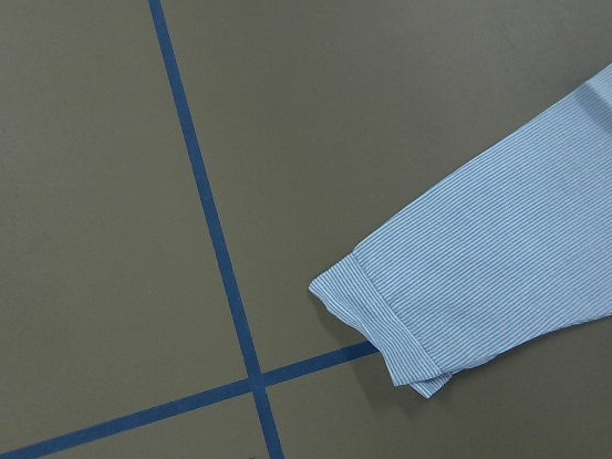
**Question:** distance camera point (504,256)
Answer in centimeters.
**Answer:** 39.4 centimeters

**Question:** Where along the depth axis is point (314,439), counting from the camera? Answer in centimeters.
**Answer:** 37.1 centimeters

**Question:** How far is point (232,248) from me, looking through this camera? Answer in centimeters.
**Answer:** 39.9 centimeters

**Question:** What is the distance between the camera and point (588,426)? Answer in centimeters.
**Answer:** 37.1 centimeters

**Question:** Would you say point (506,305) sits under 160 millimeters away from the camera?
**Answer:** nope

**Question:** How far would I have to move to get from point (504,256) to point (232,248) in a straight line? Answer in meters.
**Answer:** 0.207 meters

